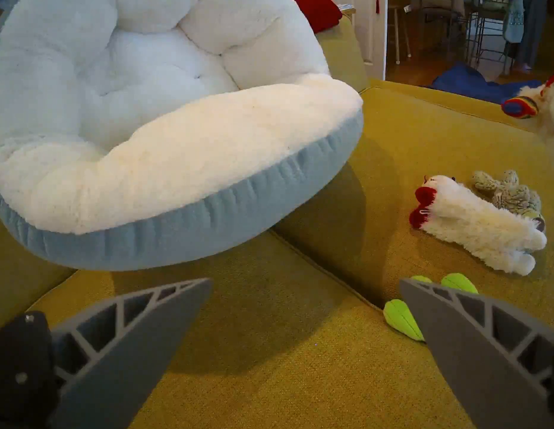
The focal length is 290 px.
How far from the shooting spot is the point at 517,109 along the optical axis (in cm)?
21.9

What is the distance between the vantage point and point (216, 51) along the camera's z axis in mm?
503

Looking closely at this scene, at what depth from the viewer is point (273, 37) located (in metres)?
0.455

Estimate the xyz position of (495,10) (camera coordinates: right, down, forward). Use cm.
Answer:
(206.2, -196.1, 215.0)

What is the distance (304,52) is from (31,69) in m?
0.393

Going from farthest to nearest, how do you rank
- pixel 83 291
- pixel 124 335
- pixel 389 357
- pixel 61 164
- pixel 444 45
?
pixel 444 45
pixel 83 291
pixel 389 357
pixel 61 164
pixel 124 335

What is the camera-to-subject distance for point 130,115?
0.412m

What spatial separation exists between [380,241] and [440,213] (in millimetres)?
86

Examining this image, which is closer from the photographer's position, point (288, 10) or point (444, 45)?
point (288, 10)

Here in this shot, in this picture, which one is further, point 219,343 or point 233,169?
point 219,343

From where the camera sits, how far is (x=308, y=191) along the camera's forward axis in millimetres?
296

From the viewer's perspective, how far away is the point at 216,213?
0.235 meters

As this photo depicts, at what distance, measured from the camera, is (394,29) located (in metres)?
2.724

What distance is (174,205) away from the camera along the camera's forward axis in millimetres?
214

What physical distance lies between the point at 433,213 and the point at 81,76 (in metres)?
0.486

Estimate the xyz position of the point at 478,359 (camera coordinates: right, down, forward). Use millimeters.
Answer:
(50, 37, 63)

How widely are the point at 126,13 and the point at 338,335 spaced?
0.470 m

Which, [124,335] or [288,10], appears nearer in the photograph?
[124,335]

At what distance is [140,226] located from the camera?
0.688 ft

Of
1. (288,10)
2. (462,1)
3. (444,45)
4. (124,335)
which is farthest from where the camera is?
(444,45)

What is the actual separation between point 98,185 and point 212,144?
0.302 feet

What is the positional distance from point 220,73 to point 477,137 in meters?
0.517

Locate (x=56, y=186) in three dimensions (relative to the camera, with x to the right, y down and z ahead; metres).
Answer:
(-0.166, -0.020, 0.206)
